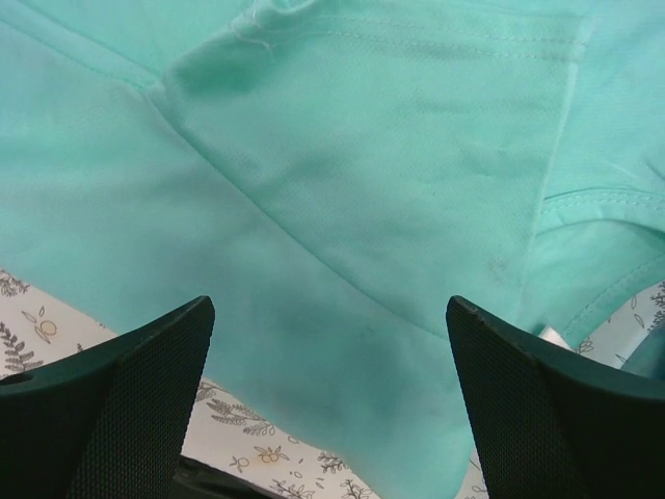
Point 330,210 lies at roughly eighteen centimetres from the camera.
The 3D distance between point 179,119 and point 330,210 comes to seven centimetres.
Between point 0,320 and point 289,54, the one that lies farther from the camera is point 0,320.
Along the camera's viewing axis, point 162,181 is seventeen centimetres out.
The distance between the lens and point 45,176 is seventeen centimetres.
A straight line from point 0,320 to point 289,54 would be eighteen centimetres long.
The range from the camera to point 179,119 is seventeen centimetres.
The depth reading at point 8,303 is nineteen centimetres.
